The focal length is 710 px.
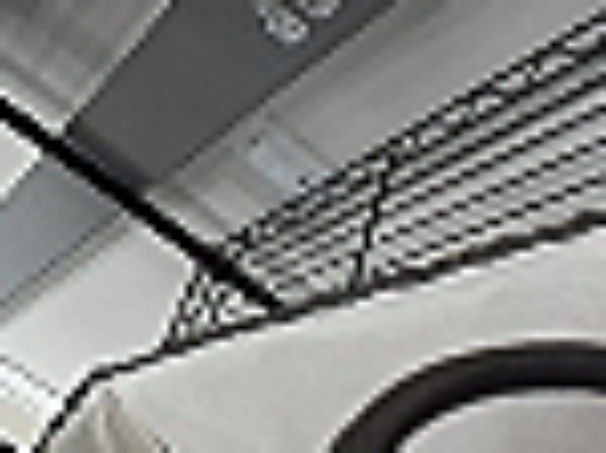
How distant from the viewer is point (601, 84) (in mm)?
600

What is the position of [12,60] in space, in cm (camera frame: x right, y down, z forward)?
(-34.0, -19.4, 77.9)

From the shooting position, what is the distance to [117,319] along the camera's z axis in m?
1.202

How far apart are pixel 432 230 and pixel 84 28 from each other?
423mm

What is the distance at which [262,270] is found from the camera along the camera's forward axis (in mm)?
897

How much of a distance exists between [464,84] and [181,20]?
0.254 metres

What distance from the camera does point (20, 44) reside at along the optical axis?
2.467 feet

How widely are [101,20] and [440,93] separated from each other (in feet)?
1.116

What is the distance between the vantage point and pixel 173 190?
87.2 cm

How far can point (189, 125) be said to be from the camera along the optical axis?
0.721m

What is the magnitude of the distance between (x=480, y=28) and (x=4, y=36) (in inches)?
19.98

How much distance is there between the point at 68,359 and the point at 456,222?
0.961m

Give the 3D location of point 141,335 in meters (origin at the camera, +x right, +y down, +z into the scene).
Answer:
(-0.283, 0.192, 1.219)

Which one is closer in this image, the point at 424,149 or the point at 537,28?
the point at 537,28

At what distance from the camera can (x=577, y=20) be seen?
0.563 m

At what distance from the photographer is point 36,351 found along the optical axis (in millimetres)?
1442

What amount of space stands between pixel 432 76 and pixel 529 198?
0.157 metres

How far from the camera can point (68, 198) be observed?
2.958 feet

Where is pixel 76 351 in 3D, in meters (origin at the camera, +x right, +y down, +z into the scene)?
(-0.453, 0.253, 1.375)
